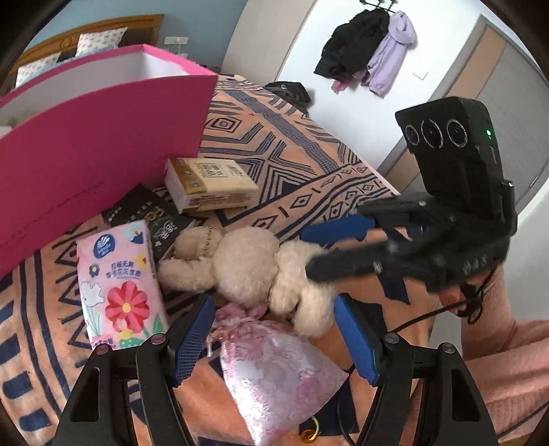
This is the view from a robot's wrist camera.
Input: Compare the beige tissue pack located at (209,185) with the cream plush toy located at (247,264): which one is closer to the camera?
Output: the cream plush toy
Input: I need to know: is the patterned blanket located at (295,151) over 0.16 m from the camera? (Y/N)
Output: Y
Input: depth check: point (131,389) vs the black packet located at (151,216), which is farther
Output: the black packet located at (151,216)
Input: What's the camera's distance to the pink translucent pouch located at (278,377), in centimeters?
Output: around 9.9 cm
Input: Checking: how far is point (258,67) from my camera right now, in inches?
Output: around 56.6 in
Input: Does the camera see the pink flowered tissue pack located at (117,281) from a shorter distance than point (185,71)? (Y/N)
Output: Y
